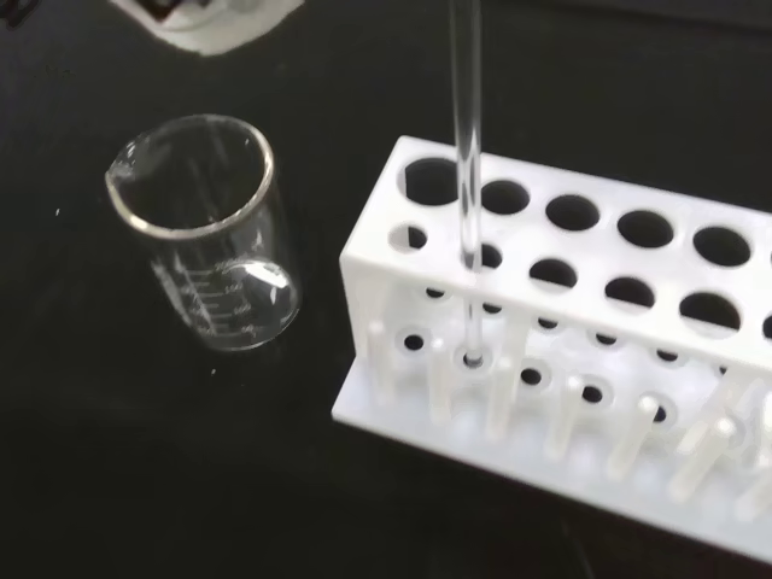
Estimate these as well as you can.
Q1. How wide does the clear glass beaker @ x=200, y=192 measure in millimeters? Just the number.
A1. 61

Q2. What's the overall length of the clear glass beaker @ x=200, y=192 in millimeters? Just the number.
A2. 114

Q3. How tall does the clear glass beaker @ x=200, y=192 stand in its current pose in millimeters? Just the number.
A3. 97

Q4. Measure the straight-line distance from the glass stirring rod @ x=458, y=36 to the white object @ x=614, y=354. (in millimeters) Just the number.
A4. 203

